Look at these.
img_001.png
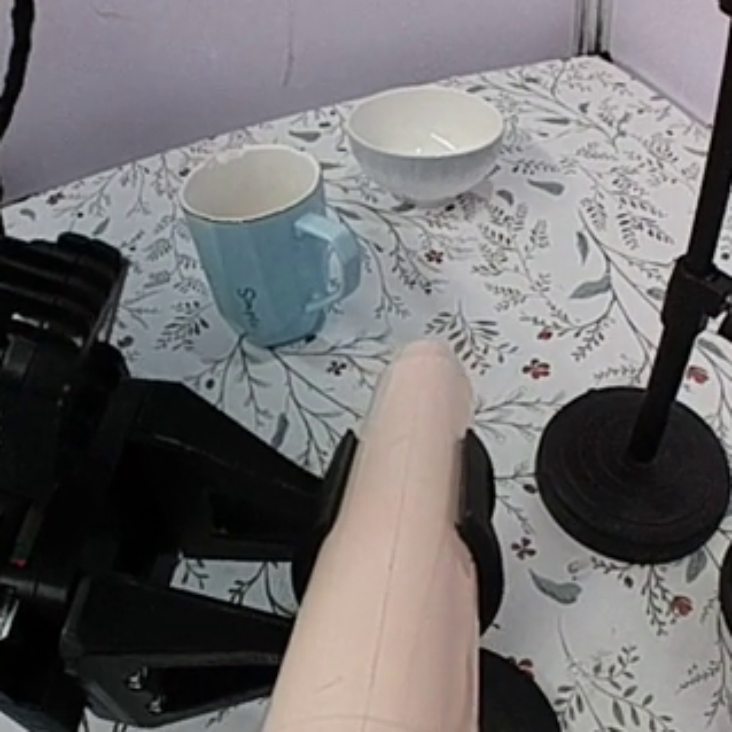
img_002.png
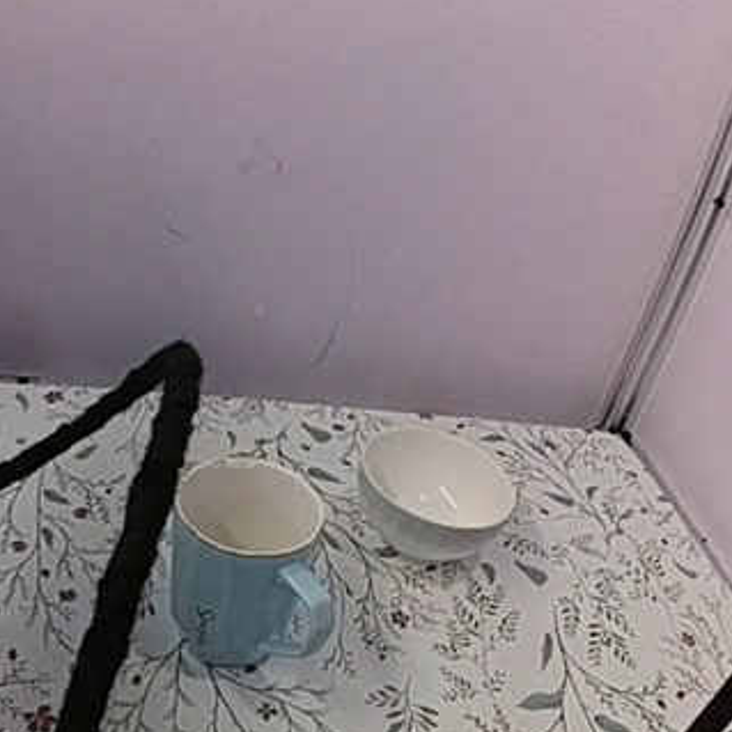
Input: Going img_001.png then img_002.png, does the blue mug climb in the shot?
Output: no
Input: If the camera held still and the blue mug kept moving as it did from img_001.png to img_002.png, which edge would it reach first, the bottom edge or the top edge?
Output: the bottom edge
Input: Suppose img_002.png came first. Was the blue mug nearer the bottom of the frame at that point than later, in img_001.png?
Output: yes
